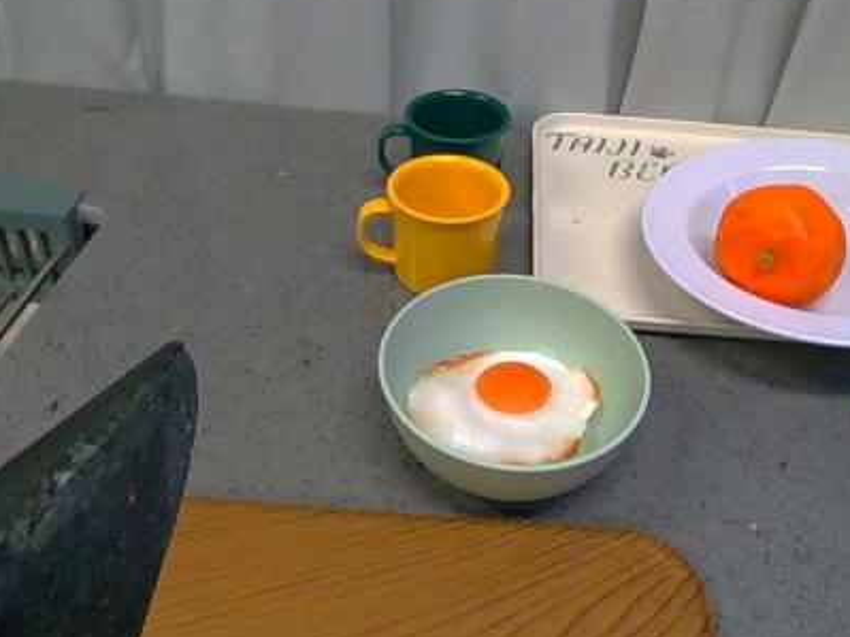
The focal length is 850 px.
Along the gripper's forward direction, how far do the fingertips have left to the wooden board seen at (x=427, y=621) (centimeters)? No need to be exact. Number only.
14
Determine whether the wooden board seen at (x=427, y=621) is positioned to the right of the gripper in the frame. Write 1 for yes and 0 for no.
0
